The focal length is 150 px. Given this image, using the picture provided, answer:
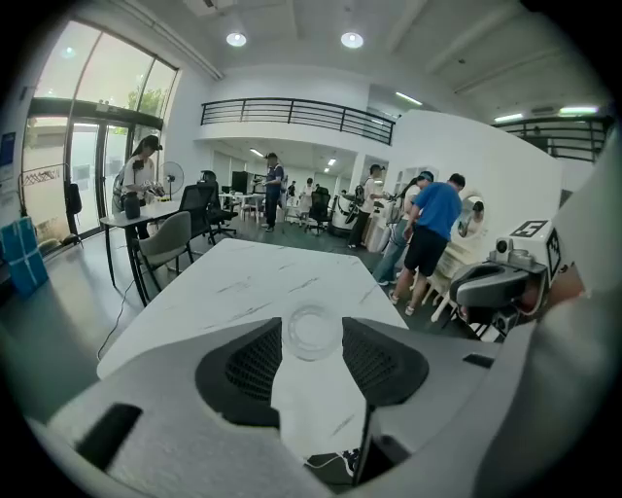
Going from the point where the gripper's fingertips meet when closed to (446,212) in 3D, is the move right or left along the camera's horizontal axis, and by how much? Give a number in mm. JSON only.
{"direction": "right", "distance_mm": 1242}

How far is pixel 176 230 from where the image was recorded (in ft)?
2.885

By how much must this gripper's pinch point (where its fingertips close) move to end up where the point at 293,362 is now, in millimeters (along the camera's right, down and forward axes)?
(-41, 171, 131)

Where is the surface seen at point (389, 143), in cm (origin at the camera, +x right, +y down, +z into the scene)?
(240.8, -318.6, 365.6)

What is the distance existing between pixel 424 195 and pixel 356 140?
362.8 centimetres

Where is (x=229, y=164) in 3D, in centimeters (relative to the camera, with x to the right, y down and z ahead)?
(-396.8, -402.4, 612.2)

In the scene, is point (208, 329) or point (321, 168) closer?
point (208, 329)

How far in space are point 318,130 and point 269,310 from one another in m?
4.775

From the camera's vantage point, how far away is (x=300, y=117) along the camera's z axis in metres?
3.479

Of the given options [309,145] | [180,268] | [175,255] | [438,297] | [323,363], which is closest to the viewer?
[323,363]

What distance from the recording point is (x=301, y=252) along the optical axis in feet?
2.332

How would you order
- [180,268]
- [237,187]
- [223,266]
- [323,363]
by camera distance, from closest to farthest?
[323,363] < [223,266] < [180,268] < [237,187]

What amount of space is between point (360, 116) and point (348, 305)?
17.398 feet

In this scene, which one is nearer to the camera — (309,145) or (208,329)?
(208,329)

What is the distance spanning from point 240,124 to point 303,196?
3.139 metres

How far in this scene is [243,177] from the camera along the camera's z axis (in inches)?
108.89

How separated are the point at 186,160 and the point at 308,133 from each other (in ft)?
13.045

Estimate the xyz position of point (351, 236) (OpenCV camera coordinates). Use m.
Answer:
(0.891, -0.222, 3.167)

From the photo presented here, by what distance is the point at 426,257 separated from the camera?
122.6 cm

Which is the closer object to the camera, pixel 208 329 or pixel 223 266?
pixel 208 329

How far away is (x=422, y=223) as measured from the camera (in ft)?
3.836

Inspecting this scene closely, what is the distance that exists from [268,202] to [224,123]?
353.7 cm

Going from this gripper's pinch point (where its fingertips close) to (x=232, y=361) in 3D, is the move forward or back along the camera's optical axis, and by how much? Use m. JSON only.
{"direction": "back", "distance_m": 0.065}

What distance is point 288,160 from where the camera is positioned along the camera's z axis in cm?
532.1

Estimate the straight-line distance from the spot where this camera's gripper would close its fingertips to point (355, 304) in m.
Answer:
0.362

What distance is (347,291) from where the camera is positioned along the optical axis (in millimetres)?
483

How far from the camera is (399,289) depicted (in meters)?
1.524
